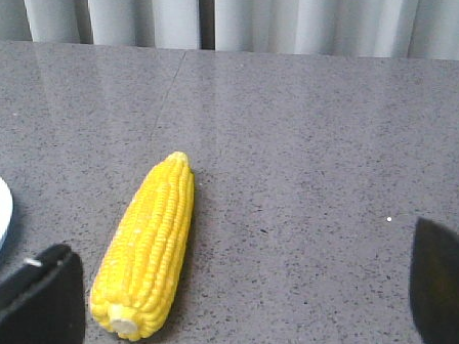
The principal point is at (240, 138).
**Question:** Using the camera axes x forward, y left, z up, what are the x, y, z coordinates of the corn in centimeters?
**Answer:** [30.8, 6.4, -8.8]

